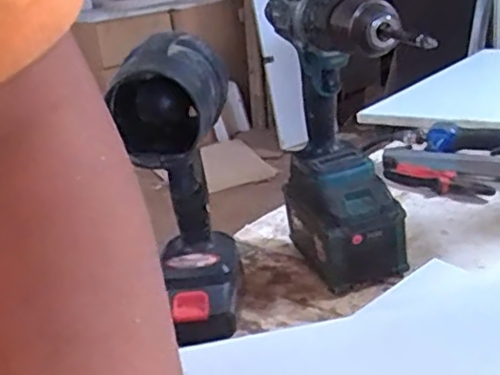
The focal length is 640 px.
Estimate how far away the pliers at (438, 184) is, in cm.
84.7
